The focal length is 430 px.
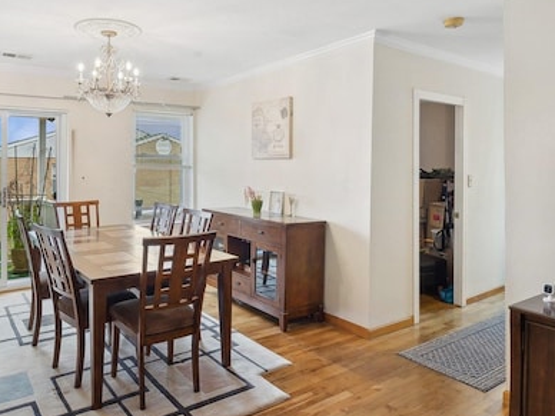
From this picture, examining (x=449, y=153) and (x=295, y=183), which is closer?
(x=295, y=183)

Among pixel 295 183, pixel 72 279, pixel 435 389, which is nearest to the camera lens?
pixel 72 279

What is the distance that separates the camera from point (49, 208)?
4.62 meters

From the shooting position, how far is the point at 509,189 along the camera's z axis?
8.95ft

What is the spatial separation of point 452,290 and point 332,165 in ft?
6.35

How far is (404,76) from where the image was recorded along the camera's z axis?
12.4 ft

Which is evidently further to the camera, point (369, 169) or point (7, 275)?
point (7, 275)

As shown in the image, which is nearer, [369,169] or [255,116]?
[369,169]

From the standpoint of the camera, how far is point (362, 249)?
146 inches

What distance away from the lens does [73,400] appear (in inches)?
96.8

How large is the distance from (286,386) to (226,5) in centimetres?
253

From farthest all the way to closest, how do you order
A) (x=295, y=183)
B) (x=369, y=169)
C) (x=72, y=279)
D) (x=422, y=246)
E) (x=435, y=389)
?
(x=422, y=246)
(x=295, y=183)
(x=369, y=169)
(x=435, y=389)
(x=72, y=279)

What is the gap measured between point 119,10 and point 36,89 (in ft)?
7.53

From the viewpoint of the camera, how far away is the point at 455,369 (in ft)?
10.7

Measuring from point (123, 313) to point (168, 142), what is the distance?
359 cm

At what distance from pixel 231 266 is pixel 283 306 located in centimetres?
99

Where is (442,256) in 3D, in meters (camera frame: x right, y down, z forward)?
(1.73, 0.50, 4.96)

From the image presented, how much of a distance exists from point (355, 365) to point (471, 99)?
2858 millimetres

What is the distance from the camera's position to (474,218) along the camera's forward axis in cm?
467

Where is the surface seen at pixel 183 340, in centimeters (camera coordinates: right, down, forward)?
(-76, 105, 341)

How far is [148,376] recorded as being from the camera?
281 centimetres

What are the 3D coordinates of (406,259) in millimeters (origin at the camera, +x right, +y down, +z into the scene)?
(1105, 433, 4015)

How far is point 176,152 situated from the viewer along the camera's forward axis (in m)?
5.87
